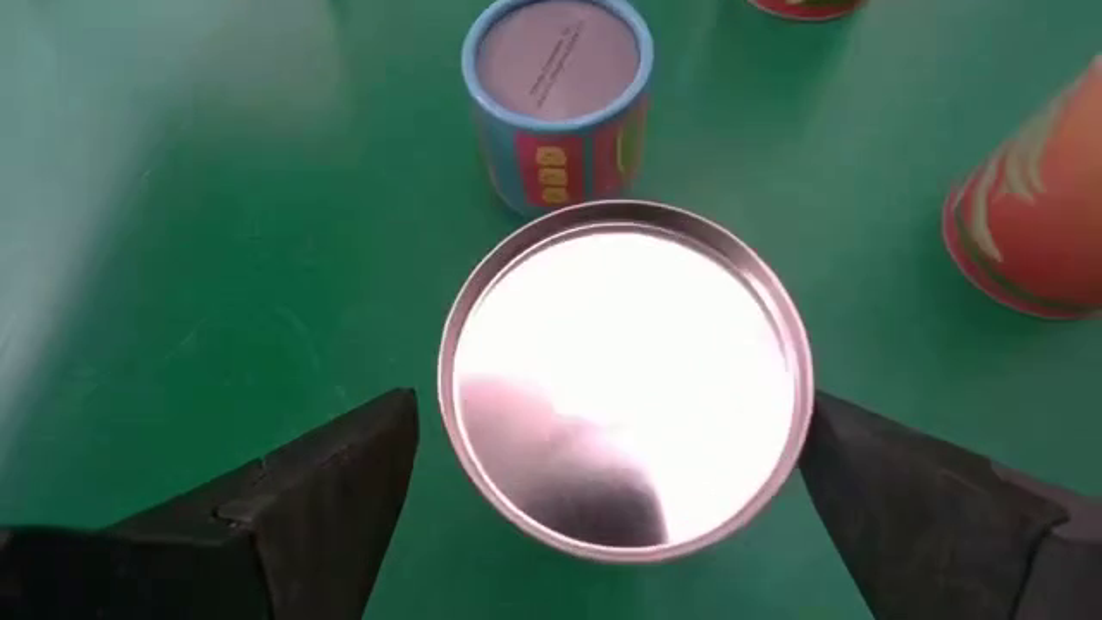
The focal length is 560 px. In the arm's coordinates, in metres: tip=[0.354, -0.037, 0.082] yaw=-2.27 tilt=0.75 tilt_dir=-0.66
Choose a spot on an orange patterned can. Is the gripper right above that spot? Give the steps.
Orange patterned can: pixel (1023, 209)
Spot straight below the gripper: (607, 412)
Gap right in the picture ≈ 0.140 m
Gap up in the picture ≈ 0.077 m
Picture right, in the arm's axes = (cos(yaw), sin(yaw)) = (cos(-2.27), sin(-2.27)) = (-0.644, -0.765)
Picture up, in the arm's axes = (-sin(yaw), cos(yaw)) = (0.765, -0.644)
Move = gap right × picture right + gap up × picture up = 0.140 × (-0.644, -0.765) + 0.077 × (0.765, -0.644) = (-0.031, -0.157) m
Target = tip + move = (0.354, -0.037) + (-0.031, -0.157) = (0.323, -0.194) m
Distance to move = √((-0.031)² + (-0.157)²) = 0.160 m
Lined up (within 0.02 m)? 0.160 ≥ 0.02, so no
